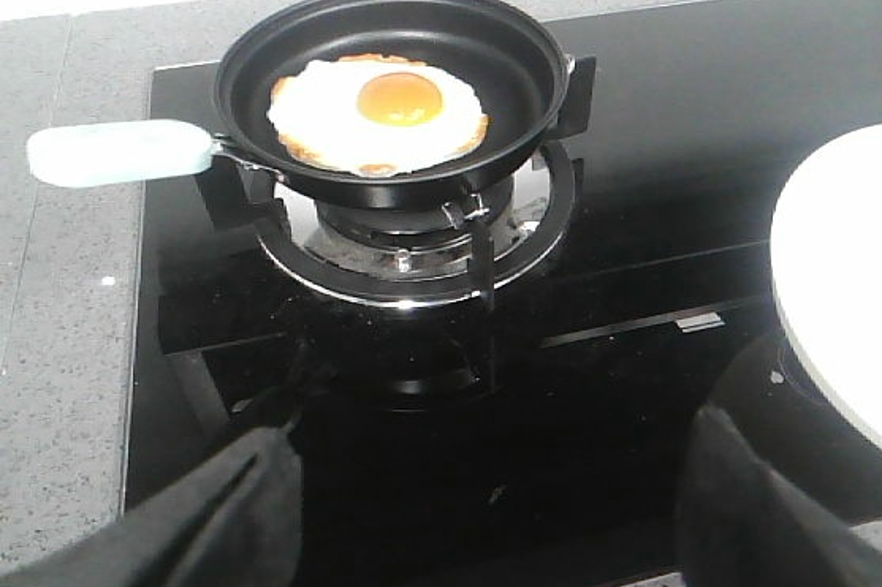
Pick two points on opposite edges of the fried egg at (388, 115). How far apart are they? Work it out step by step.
Real size ≈ 10.3 cm
Edge pixels: (268, 115), (485, 115)
Size in pixels = 485 − 268 = 217 px
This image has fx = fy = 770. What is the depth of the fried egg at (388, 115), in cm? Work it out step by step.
Depth = focal length × real size / size in pixels = 770 × 10.3 / 217 = 36.5 cm
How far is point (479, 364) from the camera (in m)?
0.36
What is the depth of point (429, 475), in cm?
32.2
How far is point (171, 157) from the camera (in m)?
0.30
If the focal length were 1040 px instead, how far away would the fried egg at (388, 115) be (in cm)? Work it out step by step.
Depth = focal length × real size / size in pixels = 1040 × 10.3 / 217 = 49.4 cm
